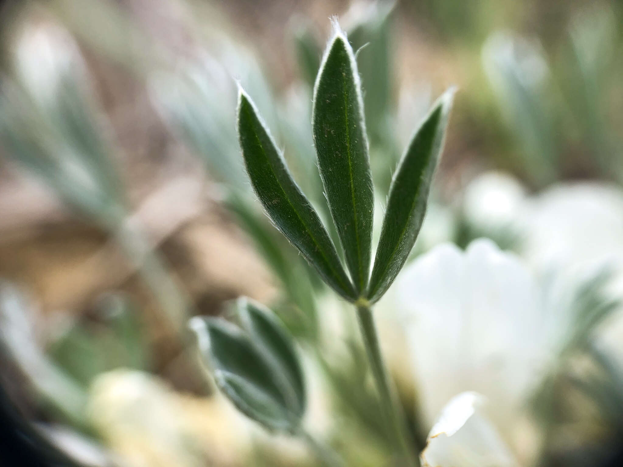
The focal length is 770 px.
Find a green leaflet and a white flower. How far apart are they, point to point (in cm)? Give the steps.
Green leaflet: pixel (345, 155), depth ≈ 3.8 cm
White flower: pixel (477, 330), depth ≈ 5.4 cm
Difference across the image ≈ 1.5 cm
Depth difference = 5.4 − 3.8 = 1.6 cm
Straight-line distance = √(difference across the image² + depth difference²) = √(1.5² + 1.6²) = 2.2 cm
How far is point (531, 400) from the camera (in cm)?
5.8
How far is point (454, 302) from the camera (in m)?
0.052
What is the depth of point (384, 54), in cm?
6.0
